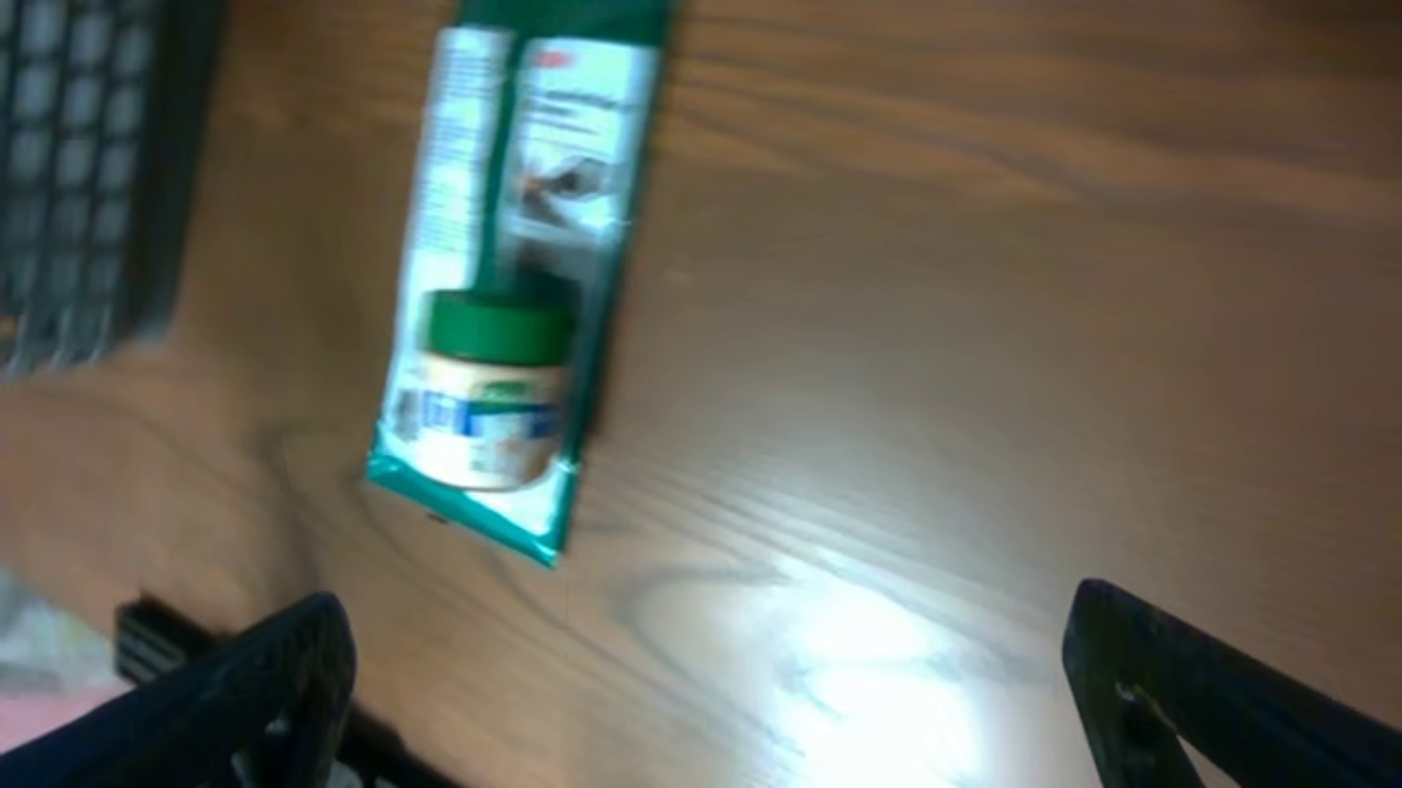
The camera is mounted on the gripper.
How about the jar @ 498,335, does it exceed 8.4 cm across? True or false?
False
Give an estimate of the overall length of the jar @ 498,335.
~8.6 cm
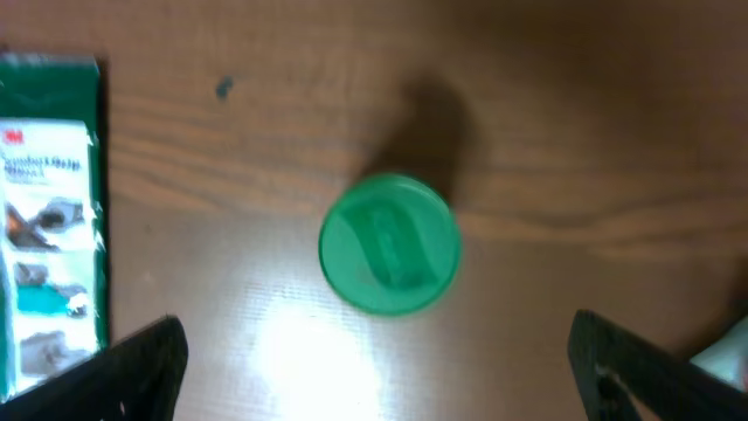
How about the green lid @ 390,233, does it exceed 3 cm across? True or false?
True
